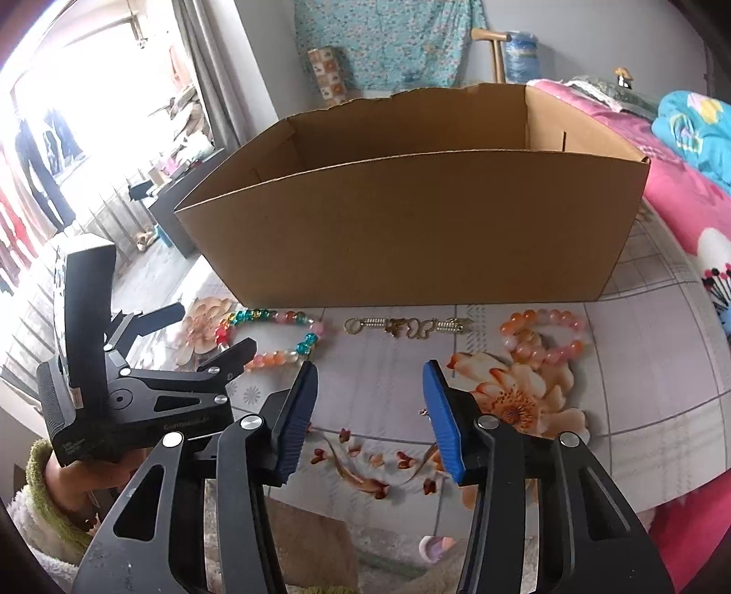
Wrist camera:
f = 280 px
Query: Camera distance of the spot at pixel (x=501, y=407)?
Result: 143 mm
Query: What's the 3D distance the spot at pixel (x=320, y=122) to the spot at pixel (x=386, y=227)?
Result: 243 mm
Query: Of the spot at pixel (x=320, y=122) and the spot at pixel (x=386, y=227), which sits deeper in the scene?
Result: the spot at pixel (x=320, y=122)
